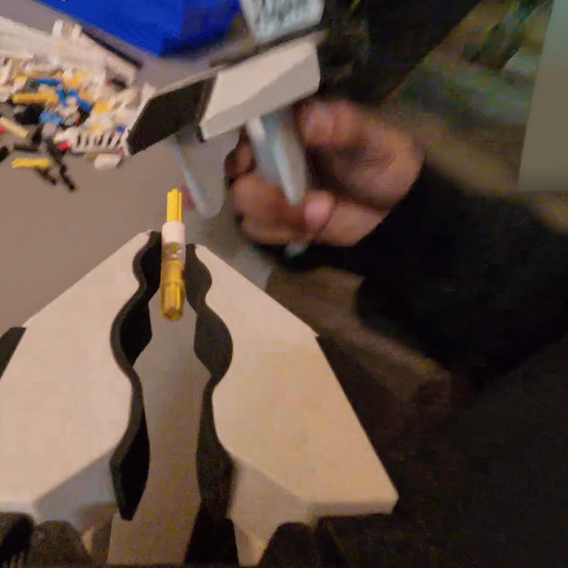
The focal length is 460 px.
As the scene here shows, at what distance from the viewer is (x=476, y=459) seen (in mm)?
234

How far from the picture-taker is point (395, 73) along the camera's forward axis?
2.587m

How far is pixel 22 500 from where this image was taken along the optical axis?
57mm

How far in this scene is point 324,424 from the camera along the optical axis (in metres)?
0.079

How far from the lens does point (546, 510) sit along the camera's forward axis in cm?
20.4

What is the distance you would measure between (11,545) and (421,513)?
0.180 ft

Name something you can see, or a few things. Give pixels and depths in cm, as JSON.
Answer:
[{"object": "white bush", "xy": [173, 233], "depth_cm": 13.5}, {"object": "yellow axle", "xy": [172, 288], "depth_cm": 12.6}]

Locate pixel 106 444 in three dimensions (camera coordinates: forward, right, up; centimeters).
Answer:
(6.7, -2.8, -2.5)

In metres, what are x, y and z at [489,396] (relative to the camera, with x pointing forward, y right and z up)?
(0.265, 0.099, -0.058)

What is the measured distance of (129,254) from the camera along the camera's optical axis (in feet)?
0.381

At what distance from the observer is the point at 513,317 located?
303 mm

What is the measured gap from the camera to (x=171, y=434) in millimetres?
184
